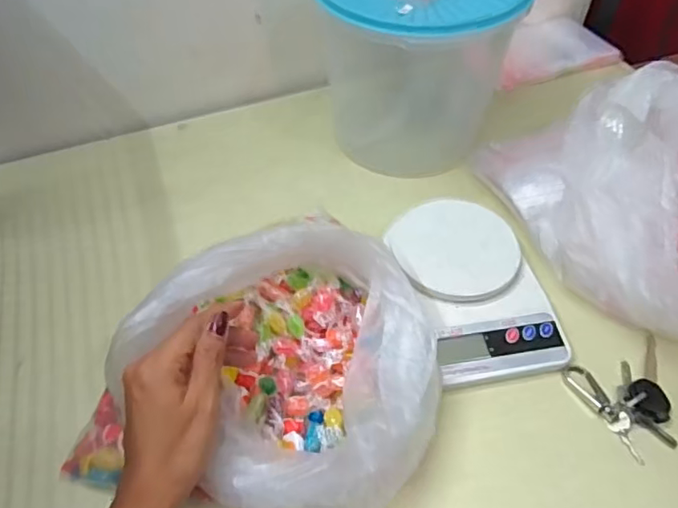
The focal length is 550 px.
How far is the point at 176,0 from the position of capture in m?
0.616

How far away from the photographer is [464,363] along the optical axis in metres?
0.462

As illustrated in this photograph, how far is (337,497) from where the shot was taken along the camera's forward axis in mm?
348

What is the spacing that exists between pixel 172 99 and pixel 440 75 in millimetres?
338

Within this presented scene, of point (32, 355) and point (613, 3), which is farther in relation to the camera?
point (613, 3)

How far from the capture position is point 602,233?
1.598 ft

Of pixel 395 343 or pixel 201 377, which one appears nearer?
pixel 201 377

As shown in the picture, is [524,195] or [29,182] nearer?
[524,195]

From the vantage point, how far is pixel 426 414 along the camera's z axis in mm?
395

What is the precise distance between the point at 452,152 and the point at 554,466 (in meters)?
0.356

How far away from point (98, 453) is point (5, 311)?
203 millimetres

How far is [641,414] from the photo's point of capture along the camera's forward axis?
1.458ft

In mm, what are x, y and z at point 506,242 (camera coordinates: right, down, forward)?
(153, -11, 515)

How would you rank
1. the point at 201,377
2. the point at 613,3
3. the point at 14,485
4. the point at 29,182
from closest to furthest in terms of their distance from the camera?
1. the point at 201,377
2. the point at 14,485
3. the point at 29,182
4. the point at 613,3

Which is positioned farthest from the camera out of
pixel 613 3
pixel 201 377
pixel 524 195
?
pixel 613 3

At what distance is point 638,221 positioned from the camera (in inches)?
18.41

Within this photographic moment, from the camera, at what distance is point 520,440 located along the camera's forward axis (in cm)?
43.3

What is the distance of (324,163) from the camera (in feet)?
2.123

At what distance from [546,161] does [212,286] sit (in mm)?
358

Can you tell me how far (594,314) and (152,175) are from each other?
19.39 inches

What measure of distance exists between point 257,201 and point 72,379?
266 millimetres

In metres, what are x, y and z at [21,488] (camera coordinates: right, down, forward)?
(-0.243, 0.179, 0.409)

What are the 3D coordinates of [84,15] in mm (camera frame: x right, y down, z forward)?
(-280, -263, 580)
